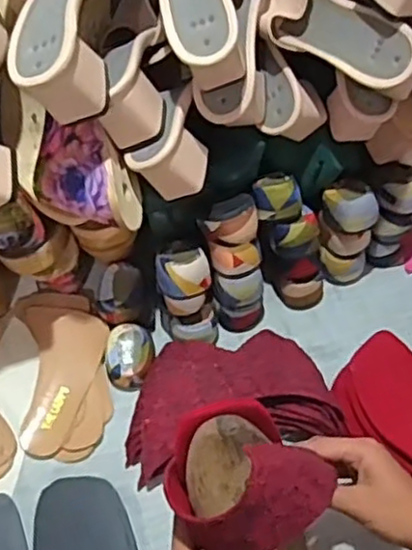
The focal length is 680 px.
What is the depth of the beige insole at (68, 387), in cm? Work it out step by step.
Endpoints: (59, 293), (67, 462)
True size ~ 17.9 cm
Size in the image = sqrt((67 - 59)**2 + (462 - 293)**2) = 169 px
Distance = focal length * true size / size in the image = 680 * 17.9 / 169 = 72.0 cm
